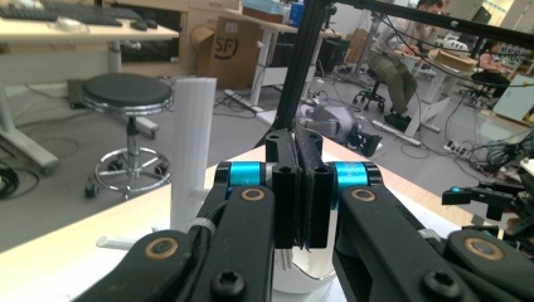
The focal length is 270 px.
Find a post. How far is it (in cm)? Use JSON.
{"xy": [192, 145], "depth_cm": 14.5}
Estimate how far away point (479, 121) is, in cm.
370.4
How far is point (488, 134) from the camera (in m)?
3.38
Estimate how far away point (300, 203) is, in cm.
8.6
